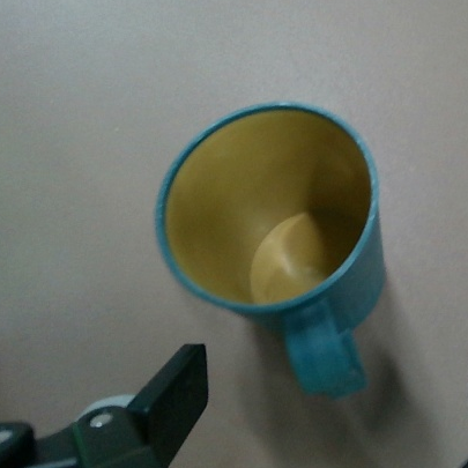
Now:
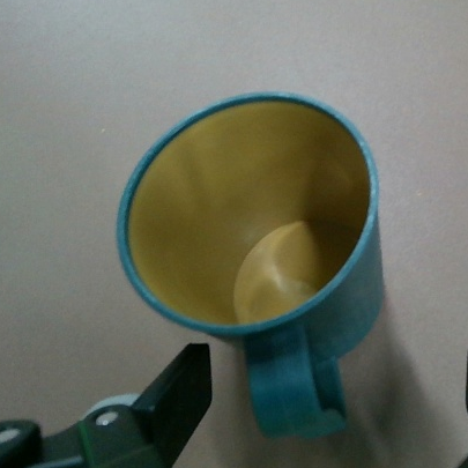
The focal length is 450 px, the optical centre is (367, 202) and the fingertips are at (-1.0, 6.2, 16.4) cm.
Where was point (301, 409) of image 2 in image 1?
[331, 369]
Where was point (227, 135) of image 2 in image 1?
[240, 142]
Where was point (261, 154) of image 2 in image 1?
[269, 156]
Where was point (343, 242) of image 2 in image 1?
[344, 229]
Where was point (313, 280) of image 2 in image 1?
[320, 265]
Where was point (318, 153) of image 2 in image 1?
[319, 153]
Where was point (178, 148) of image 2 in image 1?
[201, 155]
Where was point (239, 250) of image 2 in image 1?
[253, 241]
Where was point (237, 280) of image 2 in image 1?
[252, 267]
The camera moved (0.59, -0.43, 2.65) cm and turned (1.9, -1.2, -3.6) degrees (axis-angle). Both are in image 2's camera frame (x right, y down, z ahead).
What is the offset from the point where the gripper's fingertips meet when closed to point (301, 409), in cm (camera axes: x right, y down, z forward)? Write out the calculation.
In image 1: (331, 369)
Lens distortion: small
Corrected for the turn = (331, 369) rotated by (-1.9, 1.2, 3.6) degrees = (329, 384)
Shift in x = 329 - 301 = 28 px
Pixels from centre = 329 - 367 = -38 px
Depth = (focal length * move right - pixels from centre * move ahead) / shift = (450 * 0.59 - (-38) * 2.65) / 28 = (265.5 - (-100.7)) / 28 = 366.2 / 28 = 13.1 cm
Right of the camera = (x - centre x) * depth / focal length = (301 - 367) * 13.1 / 450 = -1.9 cm
Down from the camera = (y - centre y) * depth / focal length = (409 - 202) * 13.1 / 450 = 6.0 cm
From the fingertips = (right, down, depth) - fingertips = (-1.9, 6.0, 13.1) - (-1.0, 6.2, 16.4) = (-0.9, -0.2, -3.3) cm
Is that point where the fingertips would close? maybe
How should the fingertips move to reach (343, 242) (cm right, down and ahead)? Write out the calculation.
In image 1: (344, 229)
Lens distortion: small
Corrected for the turn = (344, 229) rotated by (-1.9, 1.2, 3.6) degrees = (351, 243)
Shift in x = 351 - 343 = 8 px, too small to triangulate
Depth by eye ≈ 21.7 cm
Right of the camera = (x - centre x) * depth / focal length = (343 - 367) * 21.7 / 450 = -1.2 cm
Down from the camera = (y - centre y) * depth / focal length = (242 - 202) * 21.7 / 450 = 1.9 cm
From the fingertips = (right, down, depth) - fingertips = (-1.2, 1.9, 21.7) - (-1.0, 6.2, 16.4) = (-0.2, -4.3, 5.3) cm
Is that point where the fingertips would close? no
